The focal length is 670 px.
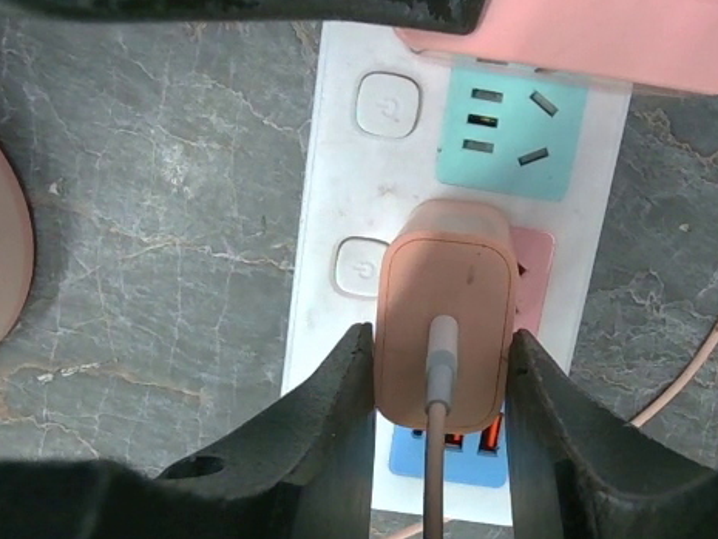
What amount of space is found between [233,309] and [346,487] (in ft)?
0.458

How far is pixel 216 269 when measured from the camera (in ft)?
0.699

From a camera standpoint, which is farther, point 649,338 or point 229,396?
point 229,396

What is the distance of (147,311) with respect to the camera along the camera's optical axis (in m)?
0.219

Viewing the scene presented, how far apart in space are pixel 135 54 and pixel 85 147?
1.23 inches

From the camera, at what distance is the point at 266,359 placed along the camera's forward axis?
21.9cm

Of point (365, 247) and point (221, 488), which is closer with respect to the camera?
point (221, 488)

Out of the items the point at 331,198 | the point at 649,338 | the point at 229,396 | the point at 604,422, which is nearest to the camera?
the point at 604,422

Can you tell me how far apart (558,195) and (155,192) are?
0.390 feet

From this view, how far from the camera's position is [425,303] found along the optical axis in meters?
0.132

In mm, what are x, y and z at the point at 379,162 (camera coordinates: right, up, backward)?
(6, 27, -169)

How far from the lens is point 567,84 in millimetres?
155

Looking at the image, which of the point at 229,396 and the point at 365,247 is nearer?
the point at 365,247

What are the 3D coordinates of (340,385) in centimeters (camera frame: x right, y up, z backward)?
(-0.3, -1.8, -10.8)

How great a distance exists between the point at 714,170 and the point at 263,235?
0.138 metres

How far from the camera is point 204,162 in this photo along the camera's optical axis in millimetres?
205

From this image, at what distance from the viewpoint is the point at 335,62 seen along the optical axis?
6.45 inches

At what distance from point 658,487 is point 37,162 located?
0.653 ft

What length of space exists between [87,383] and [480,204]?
143 mm

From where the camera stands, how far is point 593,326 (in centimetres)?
20.4

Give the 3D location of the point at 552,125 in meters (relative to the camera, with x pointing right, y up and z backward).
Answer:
(0.048, 0.036, -0.161)

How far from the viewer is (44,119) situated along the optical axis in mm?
207

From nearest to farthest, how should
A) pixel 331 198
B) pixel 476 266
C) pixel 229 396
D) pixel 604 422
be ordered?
1. pixel 604 422
2. pixel 476 266
3. pixel 331 198
4. pixel 229 396
